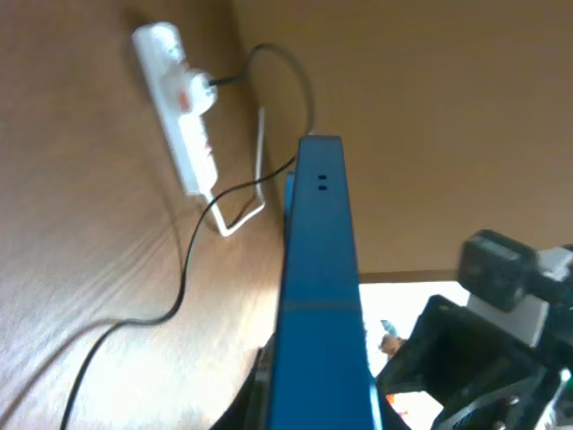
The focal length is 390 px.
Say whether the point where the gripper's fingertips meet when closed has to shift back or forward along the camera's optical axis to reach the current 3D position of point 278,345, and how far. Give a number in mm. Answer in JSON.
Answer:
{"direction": "back", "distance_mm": 20}

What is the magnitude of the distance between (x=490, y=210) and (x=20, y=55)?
0.862 meters

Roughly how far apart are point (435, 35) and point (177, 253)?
0.623 m

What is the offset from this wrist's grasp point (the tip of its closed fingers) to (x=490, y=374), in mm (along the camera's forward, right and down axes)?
(129, 117, 62)

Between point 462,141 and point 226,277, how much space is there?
0.561 metres

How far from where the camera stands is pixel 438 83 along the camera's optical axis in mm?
759

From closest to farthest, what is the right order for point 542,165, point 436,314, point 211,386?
1. point 436,314
2. point 211,386
3. point 542,165

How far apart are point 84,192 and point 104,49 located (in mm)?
155

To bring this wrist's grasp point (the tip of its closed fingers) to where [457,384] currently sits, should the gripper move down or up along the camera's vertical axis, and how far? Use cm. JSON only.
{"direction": "down", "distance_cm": 8.7}

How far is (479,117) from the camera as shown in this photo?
767mm

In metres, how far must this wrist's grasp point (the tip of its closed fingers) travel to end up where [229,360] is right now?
0.542

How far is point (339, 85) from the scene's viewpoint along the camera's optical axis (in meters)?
0.812

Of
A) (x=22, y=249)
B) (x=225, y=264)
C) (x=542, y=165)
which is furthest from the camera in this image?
(x=542, y=165)

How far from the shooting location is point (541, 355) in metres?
0.240

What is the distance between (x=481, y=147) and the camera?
2.597 feet

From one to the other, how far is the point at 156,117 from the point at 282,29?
0.437 metres

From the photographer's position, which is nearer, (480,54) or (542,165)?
(480,54)

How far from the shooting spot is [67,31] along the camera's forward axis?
1.177 ft

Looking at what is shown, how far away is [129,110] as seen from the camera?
43.1 centimetres

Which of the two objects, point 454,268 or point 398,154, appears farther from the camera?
point 454,268

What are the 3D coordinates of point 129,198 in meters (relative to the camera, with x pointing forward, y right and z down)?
(0.412, -0.161, -0.017)

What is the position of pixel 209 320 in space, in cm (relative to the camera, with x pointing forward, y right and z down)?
(54.8, -10.6, 14.7)

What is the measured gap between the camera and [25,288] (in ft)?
0.949

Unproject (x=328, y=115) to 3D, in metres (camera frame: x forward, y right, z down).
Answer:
(0.845, 0.094, -0.218)

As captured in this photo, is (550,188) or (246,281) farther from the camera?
(550,188)

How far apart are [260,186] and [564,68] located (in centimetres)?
63.7

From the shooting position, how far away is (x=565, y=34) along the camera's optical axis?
26.45 inches
